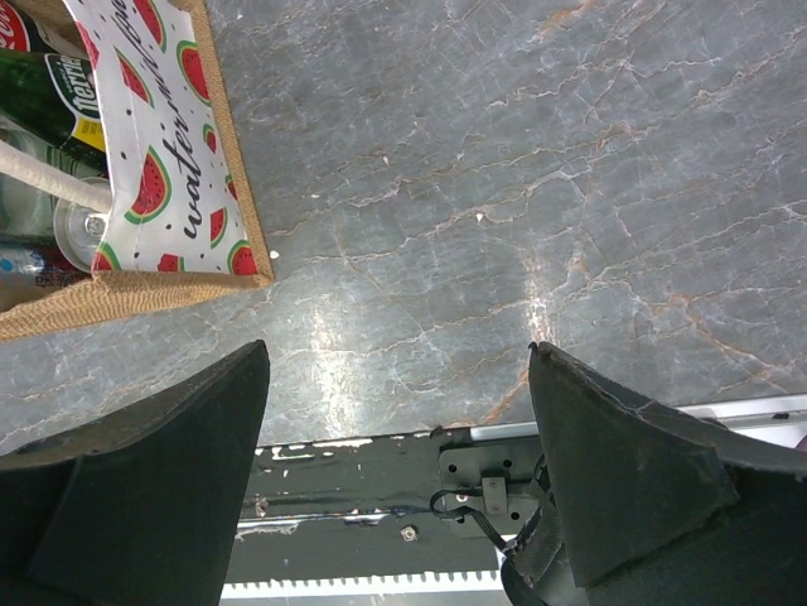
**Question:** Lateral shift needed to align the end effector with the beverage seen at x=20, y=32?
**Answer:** left: 21cm

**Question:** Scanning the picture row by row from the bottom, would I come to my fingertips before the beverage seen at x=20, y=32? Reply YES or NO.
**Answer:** YES

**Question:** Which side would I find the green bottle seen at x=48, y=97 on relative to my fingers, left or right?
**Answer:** left

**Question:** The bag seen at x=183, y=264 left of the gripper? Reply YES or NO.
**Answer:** YES

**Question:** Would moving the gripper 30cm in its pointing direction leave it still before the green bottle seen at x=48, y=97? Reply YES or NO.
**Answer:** NO

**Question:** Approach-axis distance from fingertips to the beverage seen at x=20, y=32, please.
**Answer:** ~20cm

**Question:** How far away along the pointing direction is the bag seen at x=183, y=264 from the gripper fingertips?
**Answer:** ~12cm

